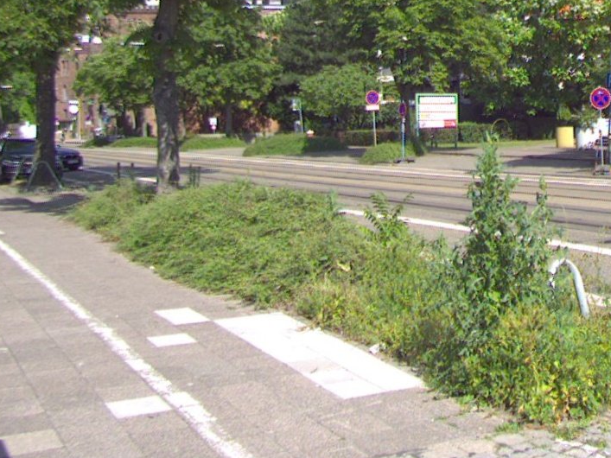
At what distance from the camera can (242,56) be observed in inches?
2454

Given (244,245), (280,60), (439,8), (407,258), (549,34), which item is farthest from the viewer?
(280,60)

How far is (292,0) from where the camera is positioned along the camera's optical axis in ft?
209

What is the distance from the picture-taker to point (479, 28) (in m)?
38.2

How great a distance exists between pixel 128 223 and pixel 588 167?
60.0 ft

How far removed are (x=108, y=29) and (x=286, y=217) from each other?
14908 millimetres

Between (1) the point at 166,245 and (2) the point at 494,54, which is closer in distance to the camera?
(1) the point at 166,245

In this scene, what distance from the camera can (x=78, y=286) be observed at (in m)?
8.78

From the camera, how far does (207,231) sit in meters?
9.51

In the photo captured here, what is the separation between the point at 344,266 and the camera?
7.89 metres

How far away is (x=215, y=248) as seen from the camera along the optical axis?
920 cm

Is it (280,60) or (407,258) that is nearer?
(407,258)

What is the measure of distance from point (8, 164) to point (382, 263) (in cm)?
2370

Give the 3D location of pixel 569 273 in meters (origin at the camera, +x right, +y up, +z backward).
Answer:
(2.76, -0.47, -8.80)

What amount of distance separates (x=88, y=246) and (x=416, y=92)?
3875 cm

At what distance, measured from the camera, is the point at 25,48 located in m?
22.3

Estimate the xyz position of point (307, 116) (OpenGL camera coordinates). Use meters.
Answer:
(0.20, 8.13, -65.01)

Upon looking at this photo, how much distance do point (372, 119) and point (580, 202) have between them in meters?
41.6

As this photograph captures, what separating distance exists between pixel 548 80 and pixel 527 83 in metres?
1.97

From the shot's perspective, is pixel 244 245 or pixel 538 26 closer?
pixel 244 245

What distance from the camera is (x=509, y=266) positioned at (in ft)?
30.9

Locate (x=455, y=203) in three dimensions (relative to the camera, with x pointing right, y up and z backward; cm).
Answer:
(284, 45, -1612)

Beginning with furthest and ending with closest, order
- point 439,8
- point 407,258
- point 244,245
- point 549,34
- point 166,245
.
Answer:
point 549,34 → point 439,8 → point 166,245 → point 244,245 → point 407,258
